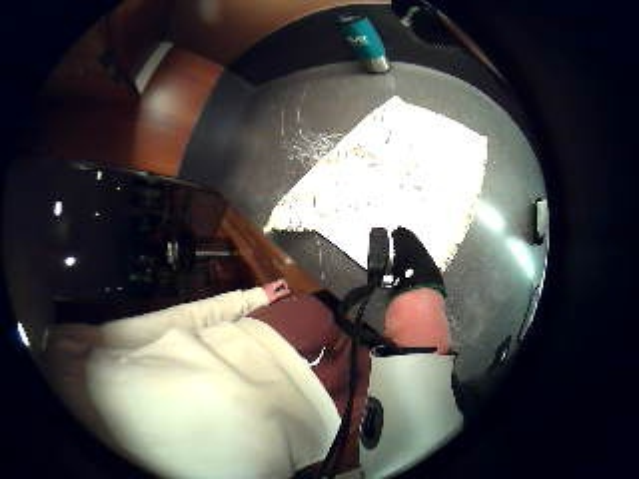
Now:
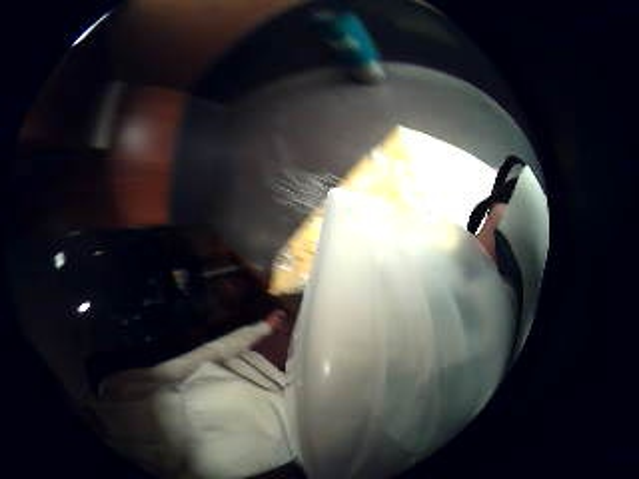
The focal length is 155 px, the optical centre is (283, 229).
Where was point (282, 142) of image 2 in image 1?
[301, 112]
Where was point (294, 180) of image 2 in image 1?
[306, 140]
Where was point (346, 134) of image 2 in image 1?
[354, 106]
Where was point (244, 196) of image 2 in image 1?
[257, 156]
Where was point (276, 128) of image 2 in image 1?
[298, 102]
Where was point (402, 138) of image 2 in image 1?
[396, 104]
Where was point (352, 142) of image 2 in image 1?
[358, 111]
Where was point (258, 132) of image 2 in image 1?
[281, 105]
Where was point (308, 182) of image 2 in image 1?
[318, 140]
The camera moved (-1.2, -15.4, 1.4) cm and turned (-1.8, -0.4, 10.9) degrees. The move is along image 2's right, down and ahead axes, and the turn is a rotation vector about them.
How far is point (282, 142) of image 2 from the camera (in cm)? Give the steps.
Same point in image 1: (301, 112)
Lens distortion: too large to triangulate
Depth: about 39.6 cm
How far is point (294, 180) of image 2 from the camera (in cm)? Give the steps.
Same point in image 1: (306, 140)
Lens distortion: too large to triangulate
Depth: about 37.9 cm
